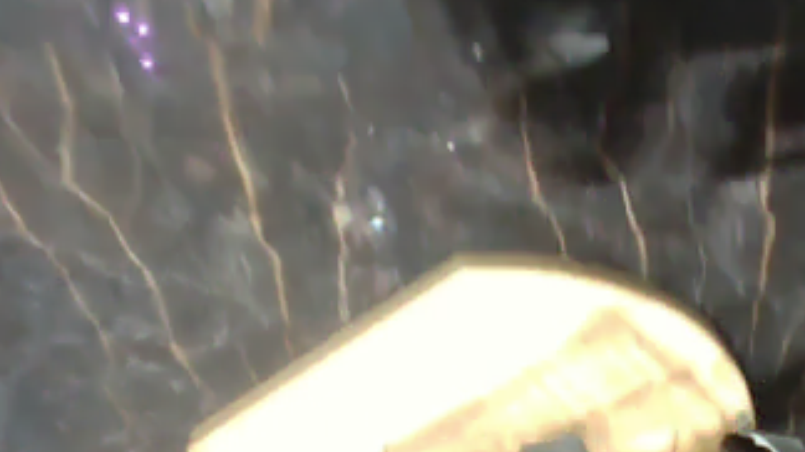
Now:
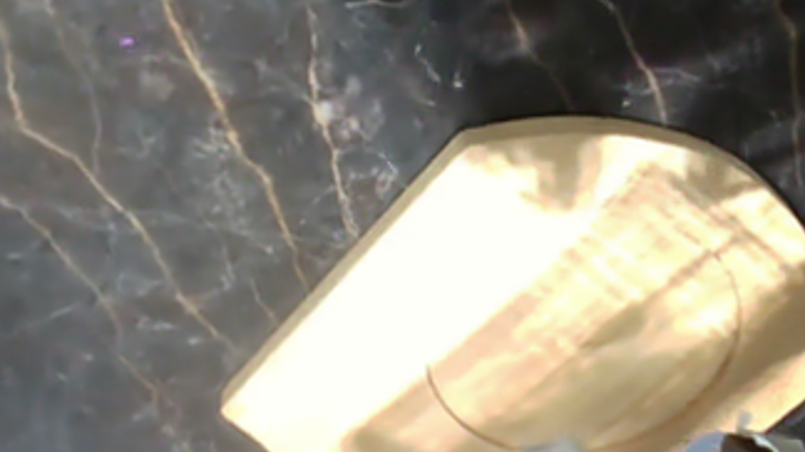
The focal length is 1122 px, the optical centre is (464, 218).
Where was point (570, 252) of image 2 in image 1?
[531, 370]
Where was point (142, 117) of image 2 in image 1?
[179, 193]
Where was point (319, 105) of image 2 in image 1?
[340, 209]
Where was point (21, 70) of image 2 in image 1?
[79, 137]
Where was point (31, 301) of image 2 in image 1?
[35, 326]
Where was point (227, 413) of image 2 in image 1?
out of view
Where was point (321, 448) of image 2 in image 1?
out of view
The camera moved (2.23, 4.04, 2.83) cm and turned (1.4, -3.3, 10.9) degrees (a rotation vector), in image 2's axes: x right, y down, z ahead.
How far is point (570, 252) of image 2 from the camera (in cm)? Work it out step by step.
Match in image 1: (531, 370)
Lens distortion: small
Corrected for the turn = (531, 370) rotated by (-1.4, 3.3, -10.9) degrees = (627, 377)
Shift in y = 377 - 252 = 125 px
Pixels from centre = 377 - 218 = 159 px
Depth = (focal length × move down - pixels from centre × move ahead) / shift = (1122 × 4.04 - 159 × 2.83) / 125 = (4532.88 - 449.97) / 125 = 4082.91 / 125 = 32.7 cm
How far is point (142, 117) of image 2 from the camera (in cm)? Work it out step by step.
Match in image 1: (179, 193)
Lens distortion: small
Corrected for the turn = (179, 193) rotated by (-1.4, 3.3, -10.9) degrees = (249, 268)
Shift in y = 268 - 117 = 151 px
Pixels from centre = 268 - 218 = 50 px
Depth = (focal length × move down - pixels from centre × move ahead) / shift = (1122 × 4.04 - 50 × 2.83) / 151 = (4532.88 - 141.5) / 151 = 4391.38 / 151 = 29.1 cm
